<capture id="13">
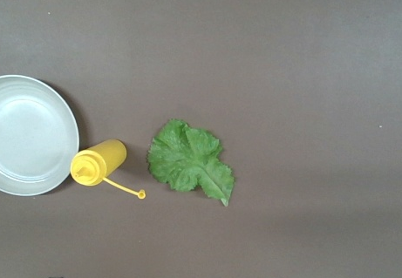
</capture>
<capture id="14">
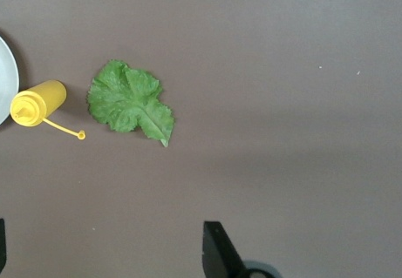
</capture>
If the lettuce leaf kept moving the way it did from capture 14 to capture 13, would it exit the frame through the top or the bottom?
the bottom
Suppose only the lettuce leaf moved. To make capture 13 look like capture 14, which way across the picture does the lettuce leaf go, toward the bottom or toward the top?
toward the top
